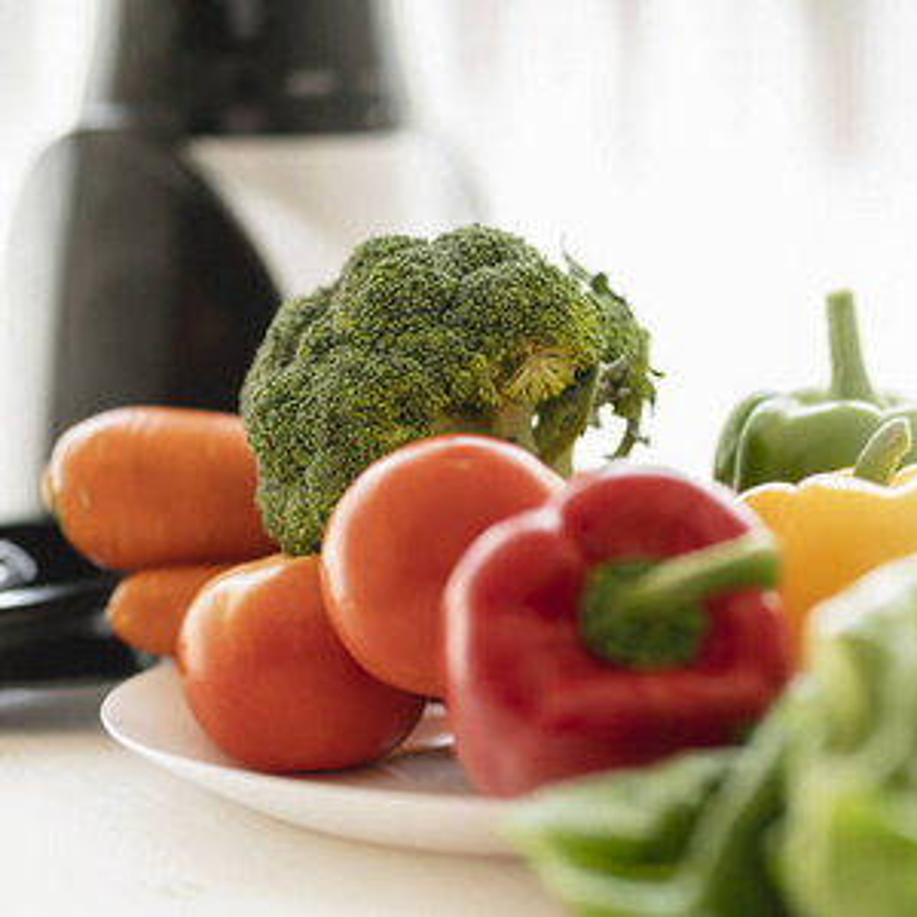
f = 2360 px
To fit around the red bell pepper near x=609, y=631, the fingers should spread 9 cm.
The camera sees the broccoli near x=435, y=365 at a depth of 75 cm.
The estimate for the length of the red tomato near x=417, y=545 is 7 cm.
Measured from the camera, the farther of the red bell pepper near x=609, y=631 and the red tomato near x=417, y=545 is the red tomato.
Measured in 3D, the distance from the broccoli near x=435, y=365 to the red tomato near x=417, y=545 is 9 cm.
